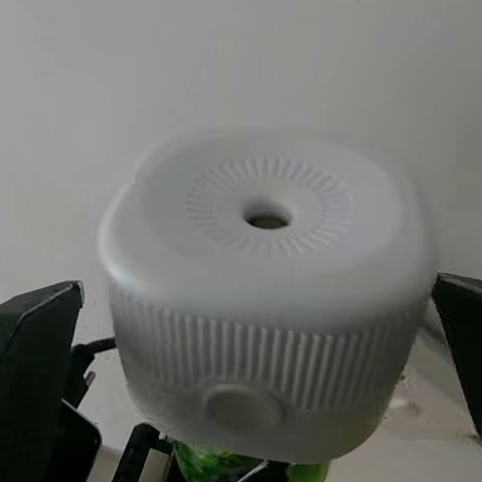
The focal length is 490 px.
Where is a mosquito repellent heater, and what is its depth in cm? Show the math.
Location: (266, 296)
Edges: (101, 259), (419, 324)
Apparent size = √((419 - 101)² + (324 - 259)²) = 325 px
True size ≈ 5.4 cm
Depth = focal length · true size / apparent size = 490 · 5.4 / 325 = 8.1 cm
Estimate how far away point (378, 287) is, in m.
0.075
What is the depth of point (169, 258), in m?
0.081
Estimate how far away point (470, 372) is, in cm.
8.0
